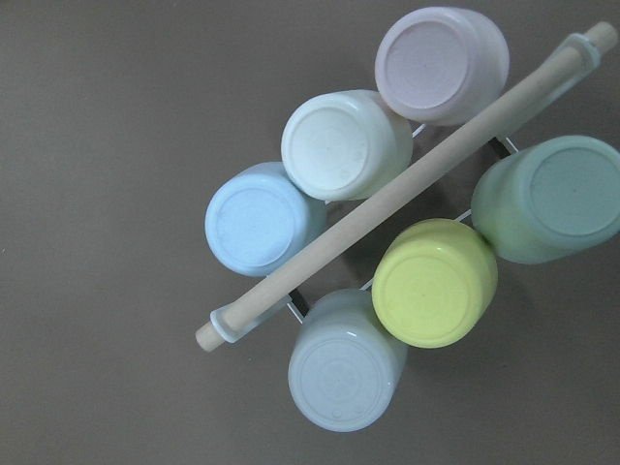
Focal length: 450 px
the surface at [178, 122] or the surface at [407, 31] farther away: surface at [178, 122]
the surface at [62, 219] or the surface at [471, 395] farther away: surface at [62, 219]
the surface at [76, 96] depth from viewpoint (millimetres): 438
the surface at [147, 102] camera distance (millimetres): 427
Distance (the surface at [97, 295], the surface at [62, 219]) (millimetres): 83
